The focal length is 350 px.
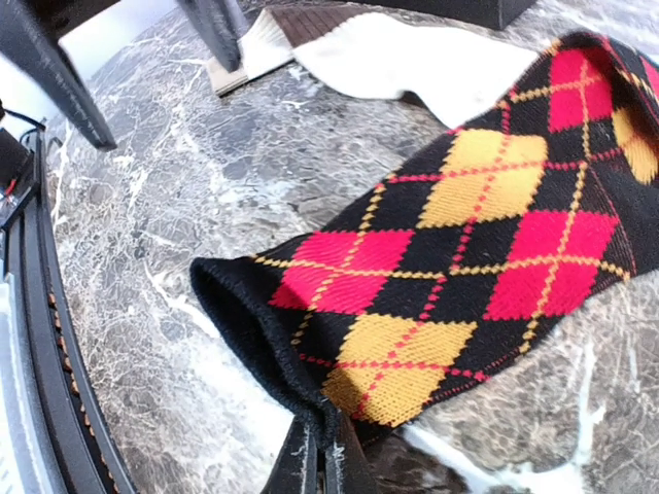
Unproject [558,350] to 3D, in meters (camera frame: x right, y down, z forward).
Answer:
(0.072, 0.031, 0.087)

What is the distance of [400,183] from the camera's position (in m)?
0.117

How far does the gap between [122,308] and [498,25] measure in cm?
26.3

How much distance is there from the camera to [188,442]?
0.361 ft

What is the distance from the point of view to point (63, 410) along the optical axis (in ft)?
0.444

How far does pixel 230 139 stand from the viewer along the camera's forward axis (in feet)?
0.625

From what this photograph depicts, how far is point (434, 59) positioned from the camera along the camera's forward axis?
0.509ft

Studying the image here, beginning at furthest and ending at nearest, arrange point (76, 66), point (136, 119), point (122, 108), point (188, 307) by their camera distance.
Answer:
1. point (76, 66)
2. point (122, 108)
3. point (136, 119)
4. point (188, 307)

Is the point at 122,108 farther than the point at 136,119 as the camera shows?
Yes

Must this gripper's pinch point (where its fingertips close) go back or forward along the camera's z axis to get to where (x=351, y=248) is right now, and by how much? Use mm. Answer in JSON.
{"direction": "forward", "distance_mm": 23}

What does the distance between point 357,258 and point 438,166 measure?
4.1cm

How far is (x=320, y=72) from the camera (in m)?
0.175

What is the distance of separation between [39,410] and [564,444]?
0.241 m

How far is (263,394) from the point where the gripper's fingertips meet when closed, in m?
0.027

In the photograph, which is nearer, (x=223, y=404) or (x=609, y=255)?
(x=609, y=255)

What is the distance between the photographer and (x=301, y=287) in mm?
116

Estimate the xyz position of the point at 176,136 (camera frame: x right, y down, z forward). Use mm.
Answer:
(-96, -75, 216)

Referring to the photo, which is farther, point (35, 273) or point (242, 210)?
point (35, 273)

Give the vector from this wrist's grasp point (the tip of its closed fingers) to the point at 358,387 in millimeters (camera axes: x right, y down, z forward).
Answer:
(11, -13, 0)

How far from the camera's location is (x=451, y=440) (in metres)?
0.086

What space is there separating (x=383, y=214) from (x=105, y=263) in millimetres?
157

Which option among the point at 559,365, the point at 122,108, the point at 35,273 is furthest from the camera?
the point at 122,108

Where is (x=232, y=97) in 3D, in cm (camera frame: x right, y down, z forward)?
(-5.8, -10.0, 21.6)

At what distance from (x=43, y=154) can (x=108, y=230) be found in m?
0.284

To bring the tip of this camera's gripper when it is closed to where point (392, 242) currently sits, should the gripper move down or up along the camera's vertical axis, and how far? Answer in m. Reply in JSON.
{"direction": "up", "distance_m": 0.054}

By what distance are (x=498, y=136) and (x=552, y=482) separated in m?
0.111

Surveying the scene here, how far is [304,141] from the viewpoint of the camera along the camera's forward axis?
0.548ft
